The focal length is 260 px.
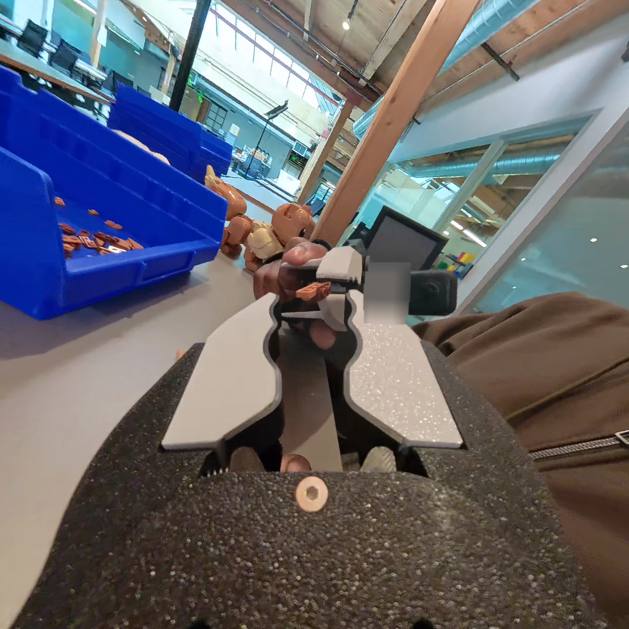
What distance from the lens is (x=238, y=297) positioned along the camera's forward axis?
1.180ft

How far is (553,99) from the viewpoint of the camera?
2194mm

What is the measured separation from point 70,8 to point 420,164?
6594 mm

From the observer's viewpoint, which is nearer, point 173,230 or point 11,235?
point 11,235

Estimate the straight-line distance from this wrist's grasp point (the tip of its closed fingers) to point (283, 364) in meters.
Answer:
0.157

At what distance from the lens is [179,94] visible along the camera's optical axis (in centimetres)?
126.3

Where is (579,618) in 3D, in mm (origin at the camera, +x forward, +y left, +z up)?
(39, -39, -45)

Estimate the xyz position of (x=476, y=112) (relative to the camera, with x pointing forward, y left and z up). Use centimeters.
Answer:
(321.0, -197.4, 246.0)

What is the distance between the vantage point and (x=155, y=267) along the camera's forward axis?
0.236m

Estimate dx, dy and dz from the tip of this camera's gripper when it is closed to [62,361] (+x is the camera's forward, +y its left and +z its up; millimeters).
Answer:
(20, 156, -39)

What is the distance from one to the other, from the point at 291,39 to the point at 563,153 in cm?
513.0

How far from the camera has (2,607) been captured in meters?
0.087

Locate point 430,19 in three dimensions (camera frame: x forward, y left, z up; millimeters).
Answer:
(1404, -620, 1569)

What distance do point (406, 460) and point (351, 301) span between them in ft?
0.219

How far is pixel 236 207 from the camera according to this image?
1.488 feet

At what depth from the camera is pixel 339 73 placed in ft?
16.033

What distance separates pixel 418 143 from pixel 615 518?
5559 millimetres

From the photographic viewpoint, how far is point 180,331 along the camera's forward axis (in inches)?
9.55

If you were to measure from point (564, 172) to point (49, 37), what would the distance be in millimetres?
7032

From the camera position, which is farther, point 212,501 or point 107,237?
point 107,237

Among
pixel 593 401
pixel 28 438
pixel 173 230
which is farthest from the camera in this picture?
pixel 173 230

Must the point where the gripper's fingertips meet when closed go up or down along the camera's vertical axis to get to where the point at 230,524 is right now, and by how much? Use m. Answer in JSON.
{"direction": "down", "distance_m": 0.046}

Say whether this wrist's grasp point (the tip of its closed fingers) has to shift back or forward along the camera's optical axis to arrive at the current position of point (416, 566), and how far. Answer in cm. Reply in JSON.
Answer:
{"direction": "back", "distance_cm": 10.3}

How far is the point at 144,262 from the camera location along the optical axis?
218 millimetres

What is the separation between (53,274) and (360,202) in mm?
1779

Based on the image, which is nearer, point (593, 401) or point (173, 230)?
point (593, 401)

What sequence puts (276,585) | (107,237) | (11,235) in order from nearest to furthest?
(276,585) < (11,235) < (107,237)
